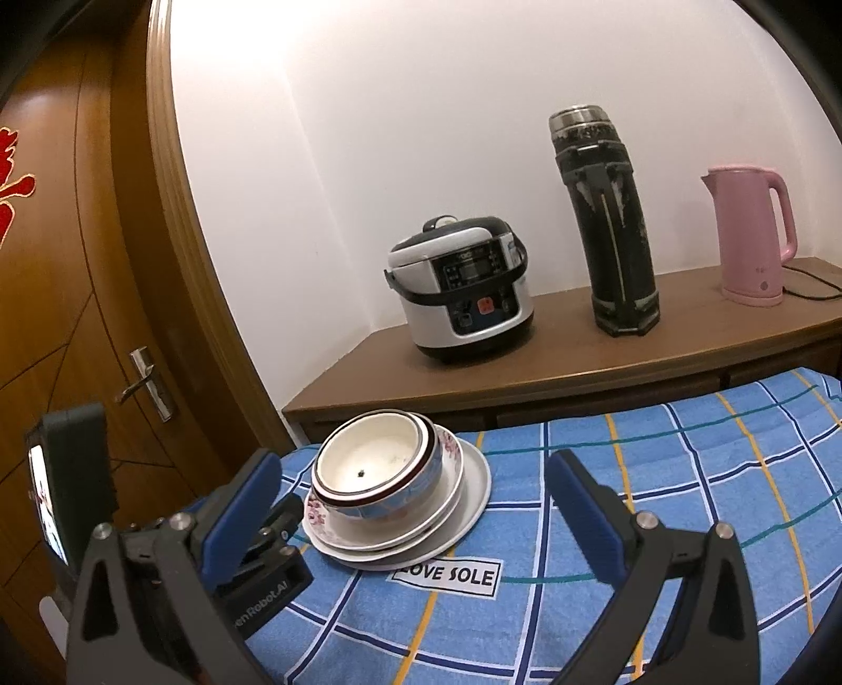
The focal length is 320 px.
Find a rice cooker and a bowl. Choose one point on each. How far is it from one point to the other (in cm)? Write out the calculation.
Rice cooker: pixel (457, 276), depth ≈ 43.1 cm
Bowl: pixel (378, 465), depth ≈ 33.0 cm
Difference across the image ≈ 24.6 cm
Depth difference = 43.1 - 33.0 = 10.1 cm
Straight-line distance = √(difference across the image² + depth difference²) = √(24.6² + 10.1²) = 26.6 cm
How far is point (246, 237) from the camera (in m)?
0.527
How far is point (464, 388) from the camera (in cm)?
42.1
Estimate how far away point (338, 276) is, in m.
0.782
